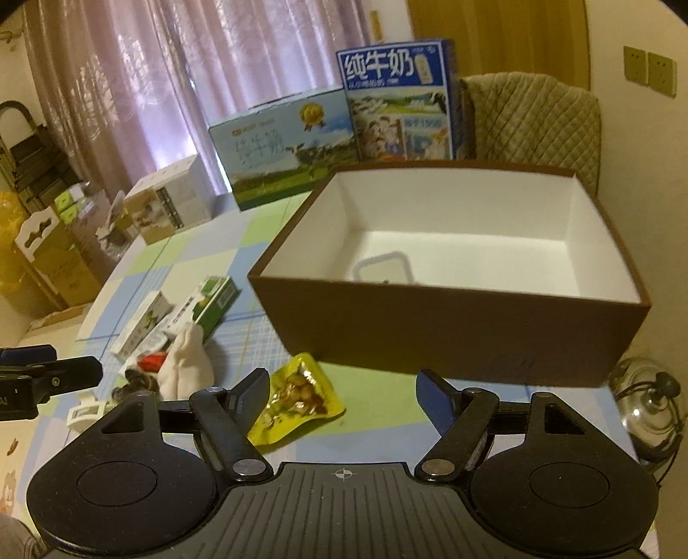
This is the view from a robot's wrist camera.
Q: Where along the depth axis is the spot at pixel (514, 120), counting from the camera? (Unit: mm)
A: 589 mm, roughly.
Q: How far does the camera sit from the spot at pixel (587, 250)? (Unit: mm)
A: 300 mm from the camera.
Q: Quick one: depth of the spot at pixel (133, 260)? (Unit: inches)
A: The spot at pixel (133, 260) sits about 24.8 in away.
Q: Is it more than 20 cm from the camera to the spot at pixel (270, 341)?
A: Yes
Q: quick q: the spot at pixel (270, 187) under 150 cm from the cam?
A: Yes
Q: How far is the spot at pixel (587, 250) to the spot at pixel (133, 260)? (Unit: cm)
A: Somewhere around 84.6 cm.
